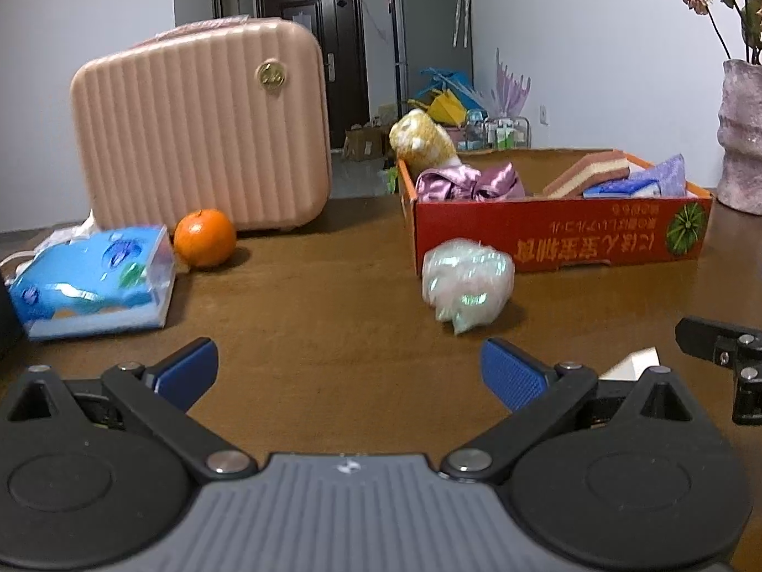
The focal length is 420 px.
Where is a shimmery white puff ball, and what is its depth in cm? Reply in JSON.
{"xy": [466, 284], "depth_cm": 25.2}
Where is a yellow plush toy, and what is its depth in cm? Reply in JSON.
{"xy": [419, 138], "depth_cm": 42.5}
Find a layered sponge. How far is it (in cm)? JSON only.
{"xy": [594, 165], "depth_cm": 39.1}
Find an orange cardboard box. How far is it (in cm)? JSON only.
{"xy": [563, 235], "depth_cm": 32.4}
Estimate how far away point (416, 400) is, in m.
0.22
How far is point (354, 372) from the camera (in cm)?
24.9
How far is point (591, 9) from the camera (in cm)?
112.4
